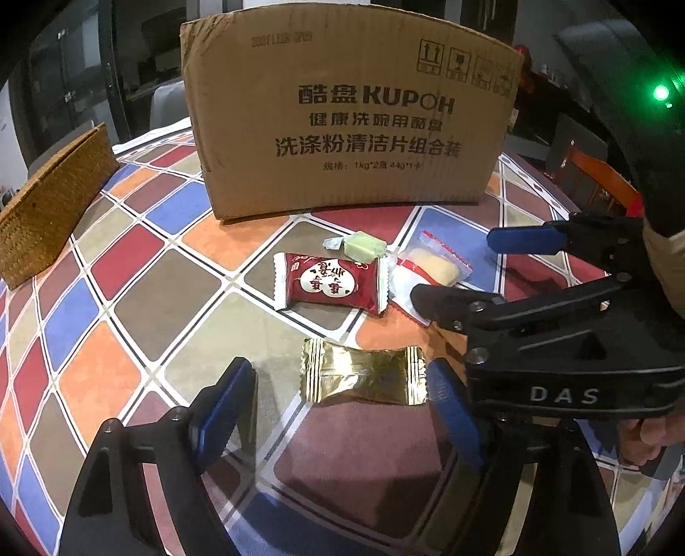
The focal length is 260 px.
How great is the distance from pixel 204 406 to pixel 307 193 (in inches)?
5.97

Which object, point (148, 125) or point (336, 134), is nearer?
point (336, 134)

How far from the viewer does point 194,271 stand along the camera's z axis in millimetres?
157

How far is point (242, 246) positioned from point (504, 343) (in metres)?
0.163

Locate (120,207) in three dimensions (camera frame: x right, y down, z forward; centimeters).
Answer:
(-25.2, -9.6, 21.3)

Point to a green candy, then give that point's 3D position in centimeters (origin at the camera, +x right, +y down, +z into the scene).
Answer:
(364, 246), at (1.5, -2.7, 15.8)

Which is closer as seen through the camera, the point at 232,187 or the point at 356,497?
the point at 356,497

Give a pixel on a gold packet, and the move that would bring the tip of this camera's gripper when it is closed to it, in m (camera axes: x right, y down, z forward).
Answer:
(364, 377), offset (0.012, 0.004, -0.017)

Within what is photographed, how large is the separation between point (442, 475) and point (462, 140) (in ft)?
0.693

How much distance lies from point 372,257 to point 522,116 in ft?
10.008

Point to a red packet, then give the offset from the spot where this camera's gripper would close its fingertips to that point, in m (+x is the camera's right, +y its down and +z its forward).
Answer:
(330, 287), offset (-0.004, -0.037, 0.001)

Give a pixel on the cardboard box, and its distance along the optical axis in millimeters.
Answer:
(343,120), 137 millimeters

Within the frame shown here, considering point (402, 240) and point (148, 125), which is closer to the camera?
point (402, 240)

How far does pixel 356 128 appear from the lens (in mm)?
144

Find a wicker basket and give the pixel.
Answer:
[47,210]

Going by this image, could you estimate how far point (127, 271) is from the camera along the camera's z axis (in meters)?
0.156

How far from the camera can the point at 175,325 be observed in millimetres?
132

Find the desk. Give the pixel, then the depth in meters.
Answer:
[129,308], 0.136 meters

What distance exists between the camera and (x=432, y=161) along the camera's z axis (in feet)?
0.562

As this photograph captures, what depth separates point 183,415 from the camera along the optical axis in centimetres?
6.7

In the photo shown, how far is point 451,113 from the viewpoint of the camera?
0.454ft

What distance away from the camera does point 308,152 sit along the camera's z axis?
0.497ft

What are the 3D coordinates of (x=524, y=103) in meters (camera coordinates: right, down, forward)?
(1.873, -1.893, 1.638)
